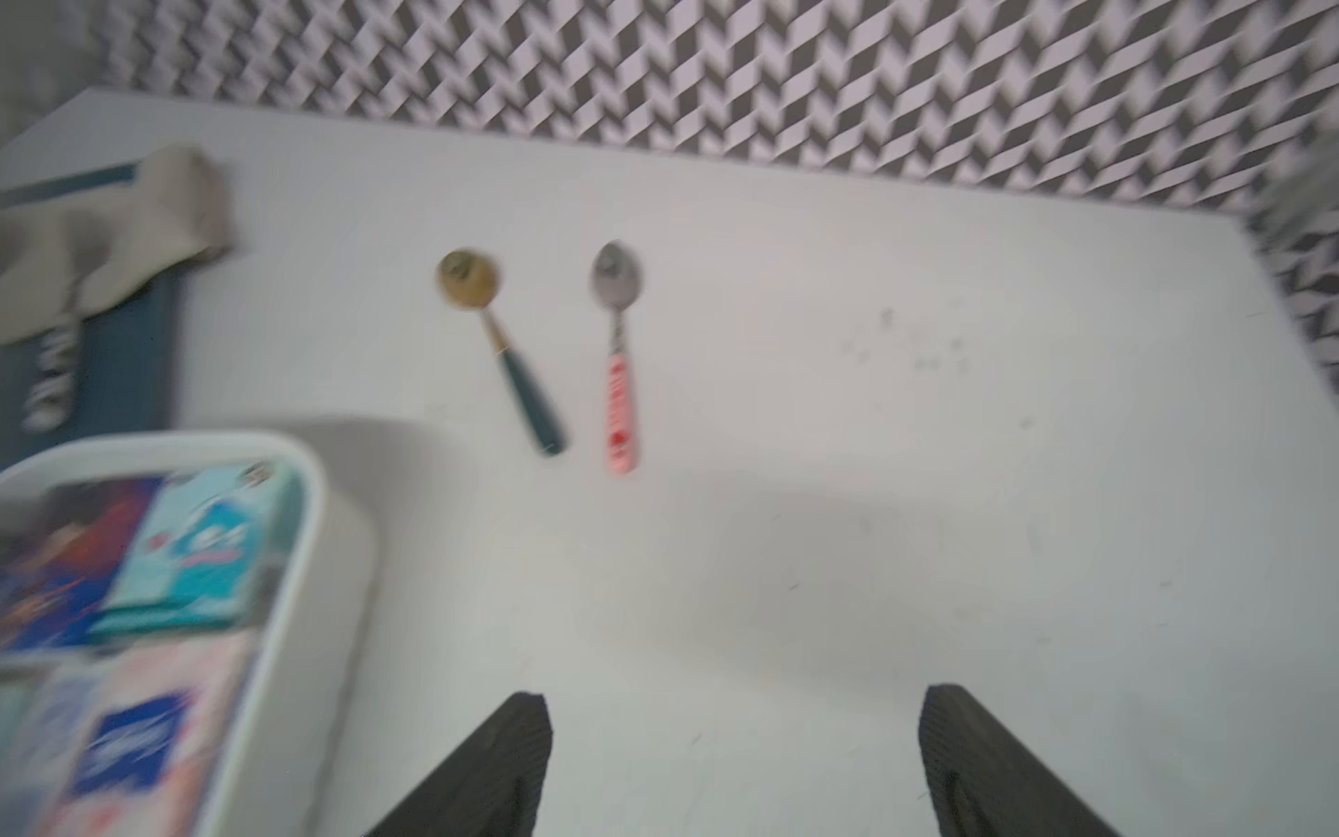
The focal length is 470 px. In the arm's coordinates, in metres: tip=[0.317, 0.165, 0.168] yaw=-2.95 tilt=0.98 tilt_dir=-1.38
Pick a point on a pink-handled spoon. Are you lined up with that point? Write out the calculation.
Pink-handled spoon: pixel (618, 280)
Going straight down, the gripper lands at: (698, 711)
Offset right in the picture ≈ -0.059 m
Offset up in the picture ≈ 0.260 m
Picture right, in the arm's axes = (cos(yaw), sin(yaw)) = (cos(-2.95), sin(-2.95)) = (-0.982, -0.190)
Picture up, in the arm's axes = (-sin(yaw), cos(yaw)) = (0.190, -0.982)
Move = offset right × picture right + offset up × picture up = -0.059 × (-0.982, -0.190) + 0.260 × (0.190, -0.982) = (0.107, -0.244) m
Target = tip + move = (0.317, 0.165) + (0.107, -0.244) = (0.424, -0.079) m
Distance to move = √(0.107² + (-0.244)²) = 0.266 m
Lined up (within 0.02 m)? 0.266 ≥ 0.02, so no
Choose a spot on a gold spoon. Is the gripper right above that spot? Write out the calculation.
Gold spoon: pixel (468, 275)
Going straight down, the gripper lands at: (698, 711)
Offset right in the picture ≈ -0.170 m
Offset up in the picture ≈ 0.262 m
Picture right, in the arm's axes = (cos(yaw), sin(yaw)) = (cos(-2.95), sin(-2.95)) = (-0.982, -0.190)
Picture up, in the arm's axes = (-sin(yaw), cos(yaw)) = (0.190, -0.982)
Move = offset right × picture right + offset up × picture up = -0.170 × (-0.982, -0.190) + 0.262 × (0.190, -0.982) = (0.217, -0.225) m
Target = tip + move = (0.317, 0.165) + (0.217, -0.225) = (0.534, -0.060) m
Distance to move = √(0.217² + (-0.225)²) = 0.313 m
Lined up (within 0.02 m)? 0.313 ≥ 0.02, so no
